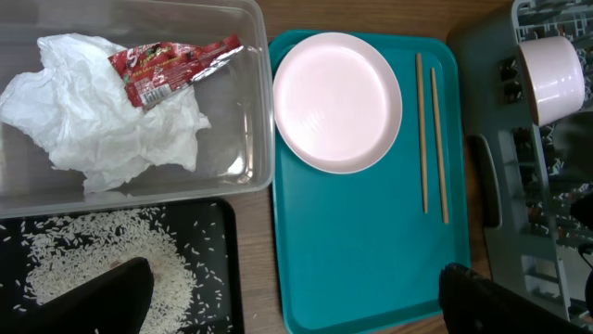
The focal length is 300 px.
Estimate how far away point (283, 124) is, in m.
0.39
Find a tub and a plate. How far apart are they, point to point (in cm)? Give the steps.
Tub: at (250, 110), depth ≈ 38.2 cm
Plate: at (337, 102), depth ≈ 41.9 cm
Difference across the image ≈ 11.7 cm
Depth difference = 41.9 − 38.2 = 3.7 cm
Total distance = √(difference across the image² + depth difference²) = √(11.7² + 3.7²) = 12.3 cm
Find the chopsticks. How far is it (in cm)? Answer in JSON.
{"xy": [422, 130], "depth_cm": 45.9}
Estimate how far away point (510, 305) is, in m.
0.07
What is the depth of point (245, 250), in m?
0.38
